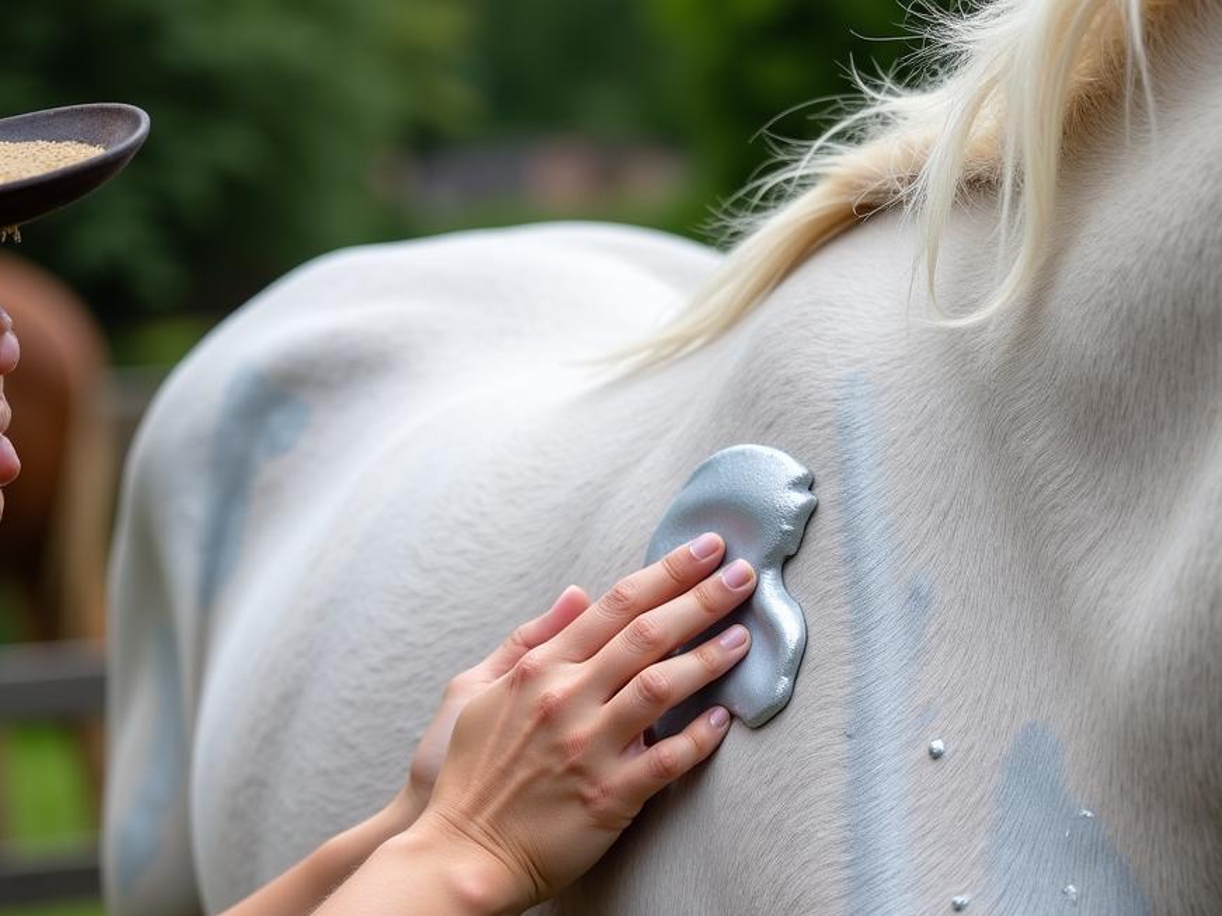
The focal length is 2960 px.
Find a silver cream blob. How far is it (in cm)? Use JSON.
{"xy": [763, 539], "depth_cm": 131.4}
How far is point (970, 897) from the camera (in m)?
1.202
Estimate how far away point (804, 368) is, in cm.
134.6
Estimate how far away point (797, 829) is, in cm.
125.4
